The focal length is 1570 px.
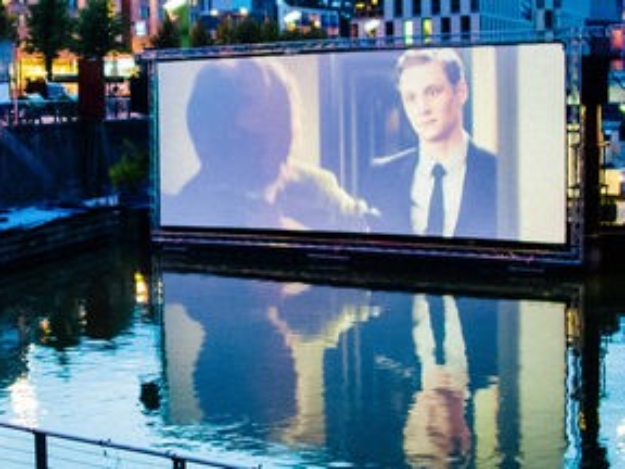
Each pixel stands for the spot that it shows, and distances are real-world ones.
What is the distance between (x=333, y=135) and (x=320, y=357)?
36.4 ft

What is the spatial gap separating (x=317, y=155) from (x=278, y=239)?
2.18 m

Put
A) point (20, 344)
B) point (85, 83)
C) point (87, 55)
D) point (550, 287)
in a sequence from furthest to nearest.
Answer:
point (87, 55), point (85, 83), point (550, 287), point (20, 344)

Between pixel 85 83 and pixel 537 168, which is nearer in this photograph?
pixel 537 168

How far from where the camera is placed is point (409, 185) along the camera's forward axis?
33.0m

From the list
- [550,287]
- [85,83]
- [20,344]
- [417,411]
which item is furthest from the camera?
[85,83]

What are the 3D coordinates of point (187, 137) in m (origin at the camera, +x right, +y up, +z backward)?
(-2.91, 2.25, -36.42)

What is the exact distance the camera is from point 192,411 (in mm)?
19910

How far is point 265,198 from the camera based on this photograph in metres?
35.3

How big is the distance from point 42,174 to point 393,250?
1535cm

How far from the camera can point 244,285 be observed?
3201 centimetres

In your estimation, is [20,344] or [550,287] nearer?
[20,344]

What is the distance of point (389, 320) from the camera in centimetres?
2743

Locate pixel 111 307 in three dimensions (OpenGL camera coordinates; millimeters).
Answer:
(-3809, -1382, -29568)

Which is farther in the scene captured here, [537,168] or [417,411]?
[537,168]

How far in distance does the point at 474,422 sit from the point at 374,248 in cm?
1449

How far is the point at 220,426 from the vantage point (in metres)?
19.0

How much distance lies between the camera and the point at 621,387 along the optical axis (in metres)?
21.4

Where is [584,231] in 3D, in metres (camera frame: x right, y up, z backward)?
(5.37, 0.06, -31.47)

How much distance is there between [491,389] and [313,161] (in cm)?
1382

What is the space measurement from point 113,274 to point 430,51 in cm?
848

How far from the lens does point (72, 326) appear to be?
89.0 feet

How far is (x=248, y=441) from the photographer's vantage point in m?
18.2
